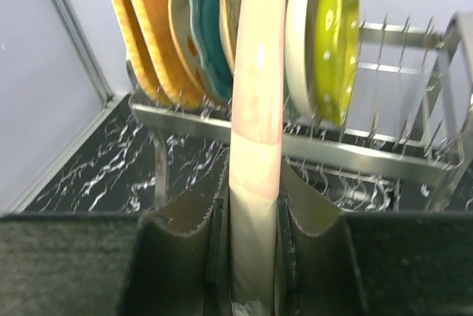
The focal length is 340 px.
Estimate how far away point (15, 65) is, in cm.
75.0
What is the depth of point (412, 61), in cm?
65.1
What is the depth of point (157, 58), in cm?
35.0
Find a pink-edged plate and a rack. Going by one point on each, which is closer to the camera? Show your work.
Pink-edged plate: at (258, 117), depth ≈ 9.2 cm
Rack: at (406, 160), depth ≈ 31.9 cm
Comparison: 9.2 < 31.9
Closer to the camera: pink-edged plate
